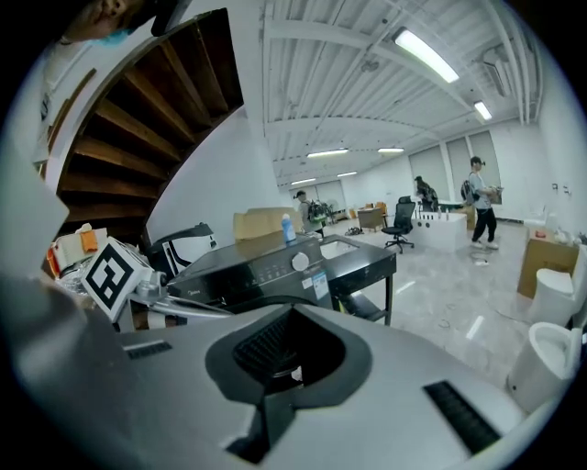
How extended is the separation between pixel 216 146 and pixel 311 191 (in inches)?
147.22

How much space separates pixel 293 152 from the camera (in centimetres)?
338.7

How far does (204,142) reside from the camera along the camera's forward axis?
50.30 inches

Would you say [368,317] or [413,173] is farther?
[413,173]

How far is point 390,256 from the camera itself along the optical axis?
76.8cm

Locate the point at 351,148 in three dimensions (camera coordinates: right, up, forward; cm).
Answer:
(172.5, 271.5, 367.7)

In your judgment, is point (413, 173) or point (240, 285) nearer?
point (240, 285)

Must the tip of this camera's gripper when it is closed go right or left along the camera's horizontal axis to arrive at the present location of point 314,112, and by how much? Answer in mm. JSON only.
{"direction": "right", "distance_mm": 323}

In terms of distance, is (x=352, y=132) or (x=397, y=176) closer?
(x=352, y=132)

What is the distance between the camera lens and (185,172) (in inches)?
50.56

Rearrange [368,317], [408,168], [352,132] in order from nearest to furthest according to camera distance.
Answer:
1. [368,317]
2. [352,132]
3. [408,168]

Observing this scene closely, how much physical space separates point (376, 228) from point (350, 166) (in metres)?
2.427

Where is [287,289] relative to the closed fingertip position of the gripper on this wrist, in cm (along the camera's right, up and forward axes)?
(-2.2, -13.7, 36.7)

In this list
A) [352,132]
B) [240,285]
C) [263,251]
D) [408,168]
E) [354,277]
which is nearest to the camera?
[240,285]

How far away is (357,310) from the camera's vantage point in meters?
1.009

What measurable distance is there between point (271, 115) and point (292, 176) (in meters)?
2.715

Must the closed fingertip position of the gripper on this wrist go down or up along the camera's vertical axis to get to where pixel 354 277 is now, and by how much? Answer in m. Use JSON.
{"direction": "down", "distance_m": 0.185}

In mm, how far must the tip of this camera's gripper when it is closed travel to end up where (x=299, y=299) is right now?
433

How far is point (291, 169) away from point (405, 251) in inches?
149.81

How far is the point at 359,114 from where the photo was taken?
2.033 meters

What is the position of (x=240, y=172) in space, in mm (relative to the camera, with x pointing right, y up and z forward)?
(-635, 742, 1455)

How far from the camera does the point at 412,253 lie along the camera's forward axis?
2174 mm

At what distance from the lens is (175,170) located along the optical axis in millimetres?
1236

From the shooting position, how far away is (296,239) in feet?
1.860

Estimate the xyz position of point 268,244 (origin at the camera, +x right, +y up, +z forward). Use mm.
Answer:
(-122, -37, 604)

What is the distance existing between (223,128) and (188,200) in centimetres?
95.8

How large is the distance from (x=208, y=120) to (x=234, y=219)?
1.264 meters
